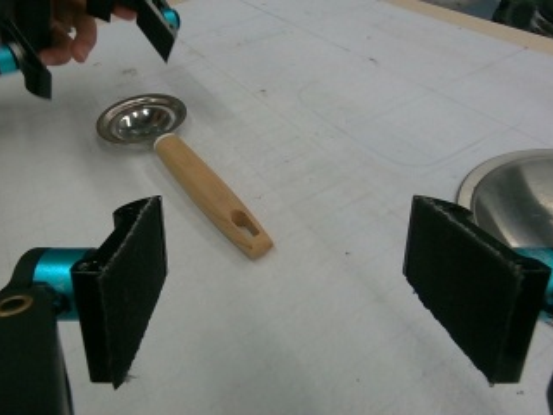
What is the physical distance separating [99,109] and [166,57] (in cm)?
11.0

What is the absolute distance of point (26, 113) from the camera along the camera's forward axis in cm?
34.2

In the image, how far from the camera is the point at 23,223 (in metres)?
0.24

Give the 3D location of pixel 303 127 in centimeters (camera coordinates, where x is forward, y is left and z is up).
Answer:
(30.4, -2.1, 6.4)

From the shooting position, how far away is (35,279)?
0.07 m

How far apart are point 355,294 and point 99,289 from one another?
0.15 metres

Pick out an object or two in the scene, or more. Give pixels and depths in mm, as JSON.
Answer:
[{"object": "scoop", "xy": [139, 120], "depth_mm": 314}]

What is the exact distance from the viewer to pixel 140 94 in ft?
1.17

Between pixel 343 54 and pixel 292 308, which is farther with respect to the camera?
pixel 343 54

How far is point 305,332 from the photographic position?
181mm

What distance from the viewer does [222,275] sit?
0.20 m

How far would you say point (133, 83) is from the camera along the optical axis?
0.37 meters

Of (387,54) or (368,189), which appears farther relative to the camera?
(387,54)

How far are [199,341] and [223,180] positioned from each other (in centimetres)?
11.7

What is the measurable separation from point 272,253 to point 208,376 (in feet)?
0.24

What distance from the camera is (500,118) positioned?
0.30 m

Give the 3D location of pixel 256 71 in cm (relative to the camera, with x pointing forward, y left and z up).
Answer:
(37.6, 2.0, 13.6)

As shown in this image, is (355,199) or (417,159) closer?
(355,199)
